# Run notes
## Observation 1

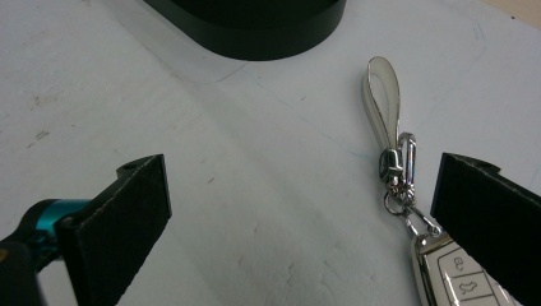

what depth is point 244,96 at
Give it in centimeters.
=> about 20.5 centimetres
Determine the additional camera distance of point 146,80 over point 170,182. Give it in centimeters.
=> about 3.5 centimetres
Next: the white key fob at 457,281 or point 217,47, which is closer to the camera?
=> the white key fob at 457,281
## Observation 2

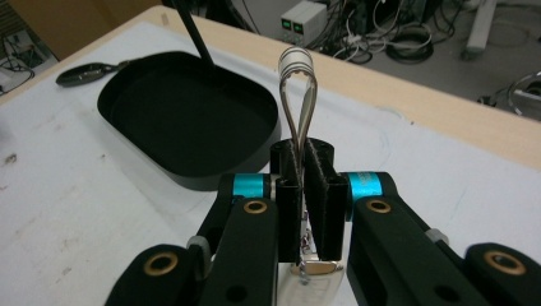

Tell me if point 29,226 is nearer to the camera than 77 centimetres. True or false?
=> true
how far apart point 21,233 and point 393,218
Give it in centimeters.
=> about 40.1 centimetres
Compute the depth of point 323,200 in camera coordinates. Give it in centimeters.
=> about 8.1 centimetres
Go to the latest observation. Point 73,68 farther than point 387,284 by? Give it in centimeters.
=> about 43.5 centimetres
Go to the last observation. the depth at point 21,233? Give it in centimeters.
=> about 31.0 centimetres
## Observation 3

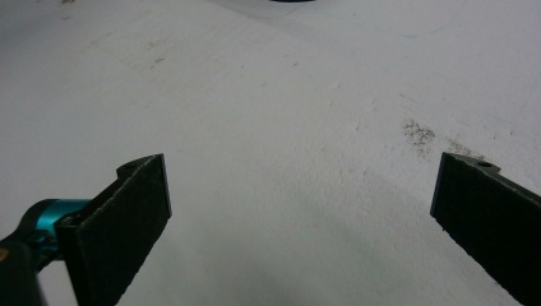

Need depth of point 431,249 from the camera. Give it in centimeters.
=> about 13.1 centimetres
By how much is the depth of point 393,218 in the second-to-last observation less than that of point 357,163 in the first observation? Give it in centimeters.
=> 11.7 centimetres
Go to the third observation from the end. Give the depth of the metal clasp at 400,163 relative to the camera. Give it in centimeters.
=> about 17.1 centimetres
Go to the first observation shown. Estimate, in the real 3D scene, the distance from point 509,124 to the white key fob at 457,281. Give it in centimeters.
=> about 12.1 centimetres
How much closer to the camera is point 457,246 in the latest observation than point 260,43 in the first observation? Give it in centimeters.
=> 7.2 centimetres
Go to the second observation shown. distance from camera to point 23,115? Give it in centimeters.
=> about 46.1 centimetres
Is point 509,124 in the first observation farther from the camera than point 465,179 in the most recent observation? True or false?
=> true
